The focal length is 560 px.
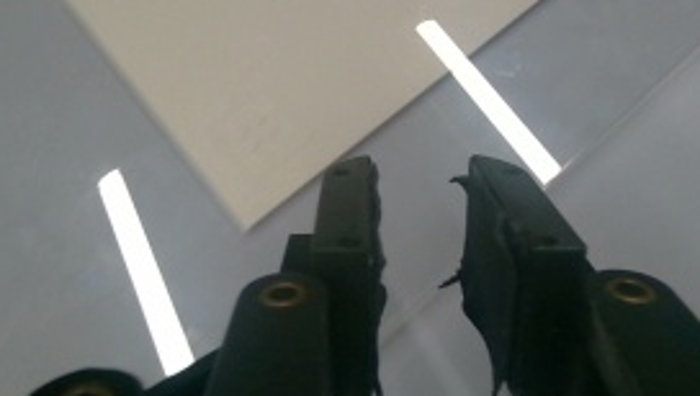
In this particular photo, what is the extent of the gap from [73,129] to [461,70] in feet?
0.428

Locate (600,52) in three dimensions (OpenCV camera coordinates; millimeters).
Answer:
(79, -46, 171)

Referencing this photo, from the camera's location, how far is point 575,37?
175 millimetres

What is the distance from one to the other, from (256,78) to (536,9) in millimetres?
97

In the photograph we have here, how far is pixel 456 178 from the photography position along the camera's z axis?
149 mm

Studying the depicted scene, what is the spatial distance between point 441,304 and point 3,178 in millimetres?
146

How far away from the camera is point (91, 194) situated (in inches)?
7.00

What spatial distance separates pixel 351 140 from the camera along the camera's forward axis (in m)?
0.172

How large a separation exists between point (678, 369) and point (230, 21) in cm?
18.2

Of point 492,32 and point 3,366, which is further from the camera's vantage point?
point 492,32

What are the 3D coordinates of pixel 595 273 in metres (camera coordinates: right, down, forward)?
(0.033, 0.010, 0.073)

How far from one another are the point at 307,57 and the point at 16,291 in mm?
113

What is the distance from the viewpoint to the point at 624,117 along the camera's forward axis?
0.161m

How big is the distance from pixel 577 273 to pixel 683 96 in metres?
0.119

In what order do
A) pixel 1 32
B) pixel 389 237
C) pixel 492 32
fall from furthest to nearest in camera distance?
pixel 1 32
pixel 492 32
pixel 389 237

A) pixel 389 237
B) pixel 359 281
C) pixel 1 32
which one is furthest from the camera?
pixel 1 32

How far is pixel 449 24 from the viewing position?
184 millimetres

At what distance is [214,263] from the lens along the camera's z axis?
16.2 cm

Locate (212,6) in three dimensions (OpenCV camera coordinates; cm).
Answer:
(-5.1, -7.1, 20.4)

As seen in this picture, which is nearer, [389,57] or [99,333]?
[99,333]

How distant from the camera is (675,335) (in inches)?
2.40

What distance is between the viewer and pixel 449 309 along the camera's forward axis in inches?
5.77

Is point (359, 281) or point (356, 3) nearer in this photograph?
point (359, 281)
